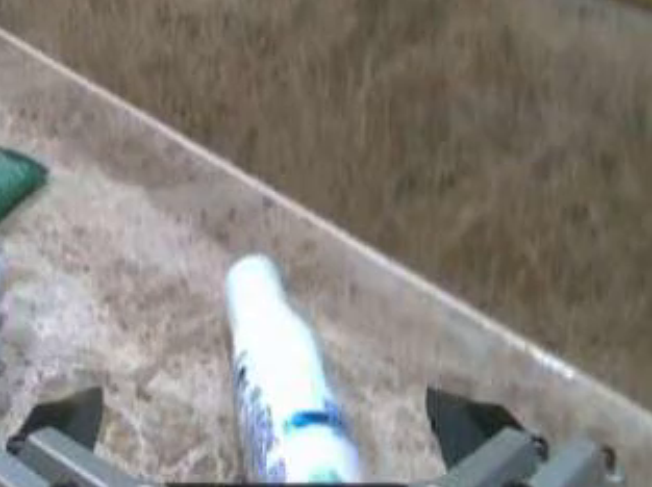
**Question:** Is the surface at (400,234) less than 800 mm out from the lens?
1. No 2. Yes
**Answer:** 2

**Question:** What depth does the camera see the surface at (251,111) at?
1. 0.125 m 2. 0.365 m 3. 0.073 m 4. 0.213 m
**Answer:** 2

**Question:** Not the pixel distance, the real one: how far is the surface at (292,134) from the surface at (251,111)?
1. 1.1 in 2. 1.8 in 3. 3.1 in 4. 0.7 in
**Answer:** 1

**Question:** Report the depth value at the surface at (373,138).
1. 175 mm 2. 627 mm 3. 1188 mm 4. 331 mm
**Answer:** 4

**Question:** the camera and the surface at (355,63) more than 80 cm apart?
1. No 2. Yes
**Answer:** 1

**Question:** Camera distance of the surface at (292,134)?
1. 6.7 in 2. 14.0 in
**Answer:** 2

